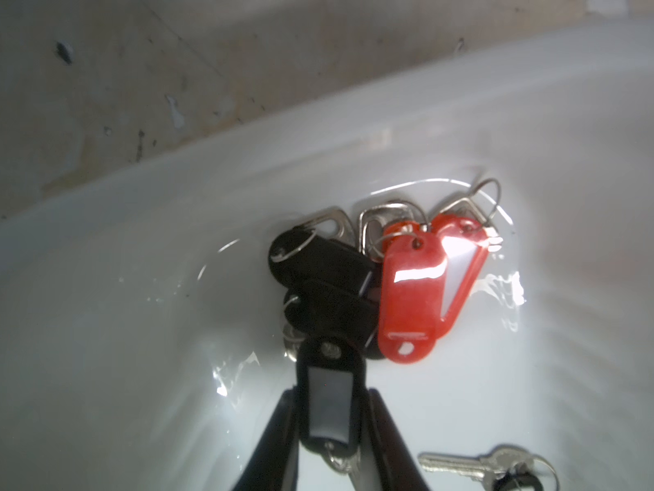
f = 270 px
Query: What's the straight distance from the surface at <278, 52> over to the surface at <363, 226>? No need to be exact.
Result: 6 cm
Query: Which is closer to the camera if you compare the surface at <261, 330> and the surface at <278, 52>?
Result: the surface at <278, 52>
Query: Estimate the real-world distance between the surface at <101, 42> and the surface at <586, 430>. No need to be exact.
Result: 23 cm
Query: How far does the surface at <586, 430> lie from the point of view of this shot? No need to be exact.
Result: 11 cm
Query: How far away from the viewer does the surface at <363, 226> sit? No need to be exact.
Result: 10 cm
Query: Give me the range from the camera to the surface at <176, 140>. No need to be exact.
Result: 10 cm
